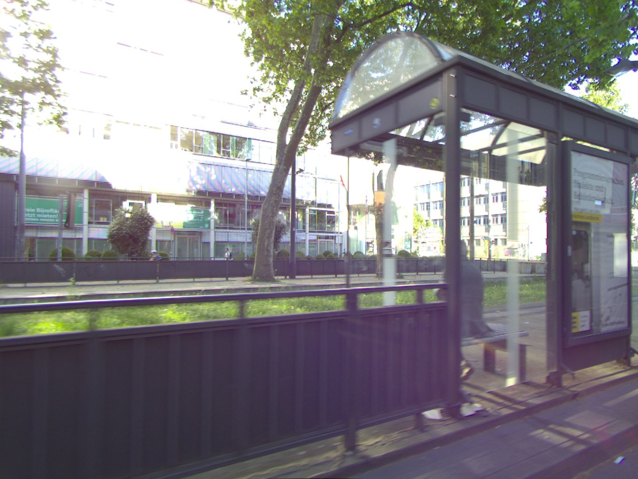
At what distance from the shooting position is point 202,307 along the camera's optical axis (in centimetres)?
927

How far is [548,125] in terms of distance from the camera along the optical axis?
3.69m

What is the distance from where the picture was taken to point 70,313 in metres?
8.45

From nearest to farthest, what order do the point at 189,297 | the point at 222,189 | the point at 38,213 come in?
the point at 189,297
the point at 38,213
the point at 222,189

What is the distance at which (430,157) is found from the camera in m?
5.37

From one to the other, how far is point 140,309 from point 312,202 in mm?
37087

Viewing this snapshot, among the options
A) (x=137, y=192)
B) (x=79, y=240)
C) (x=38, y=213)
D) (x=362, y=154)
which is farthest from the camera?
(x=137, y=192)

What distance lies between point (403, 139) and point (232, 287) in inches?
334

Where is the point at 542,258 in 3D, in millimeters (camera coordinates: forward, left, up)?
(3798, -2152, -172)

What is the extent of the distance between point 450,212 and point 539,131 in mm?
1607

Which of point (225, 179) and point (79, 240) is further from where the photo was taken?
point (225, 179)

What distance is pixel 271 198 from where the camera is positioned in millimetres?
15097

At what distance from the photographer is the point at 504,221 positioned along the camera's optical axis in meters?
3.26

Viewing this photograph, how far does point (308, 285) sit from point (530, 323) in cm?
810

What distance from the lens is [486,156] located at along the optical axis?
5.87 metres

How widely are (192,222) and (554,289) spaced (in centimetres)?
3808

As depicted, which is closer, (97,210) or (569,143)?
(569,143)

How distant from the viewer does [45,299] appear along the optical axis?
9661mm

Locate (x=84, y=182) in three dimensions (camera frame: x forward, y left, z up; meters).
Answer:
(33.25, 19.90, 4.67)

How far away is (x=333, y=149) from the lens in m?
4.46

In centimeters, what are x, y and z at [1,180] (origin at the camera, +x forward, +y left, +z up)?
(3047, 2473, 441)

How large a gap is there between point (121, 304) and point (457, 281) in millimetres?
9482

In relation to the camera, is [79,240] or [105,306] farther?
[79,240]
